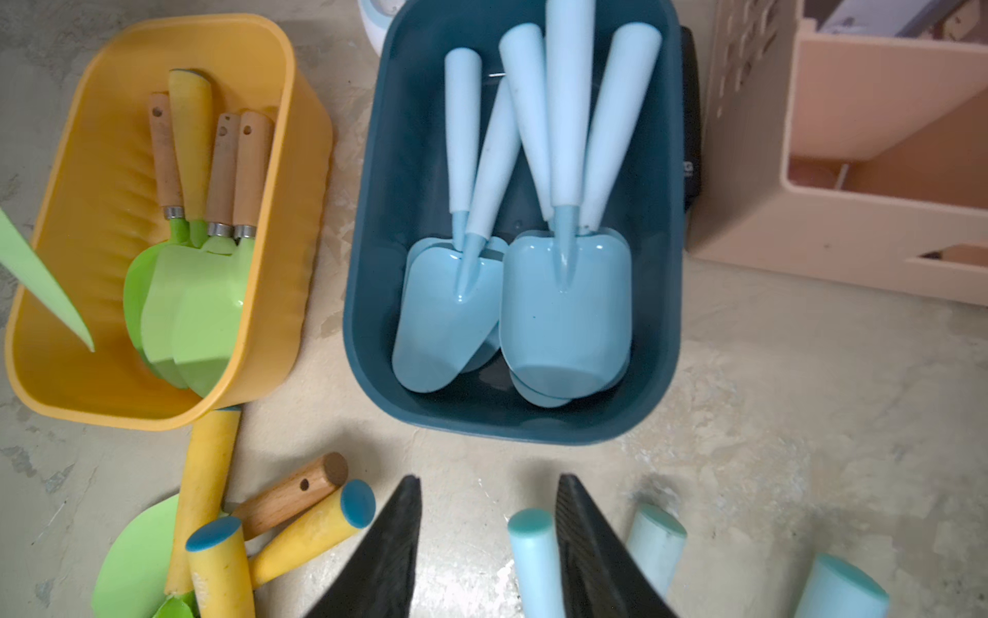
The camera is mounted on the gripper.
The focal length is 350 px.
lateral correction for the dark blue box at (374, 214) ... 6.7 cm left
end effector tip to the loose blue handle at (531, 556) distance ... 10.9 cm
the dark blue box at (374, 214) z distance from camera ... 19.8 cm
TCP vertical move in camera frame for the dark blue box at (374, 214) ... up
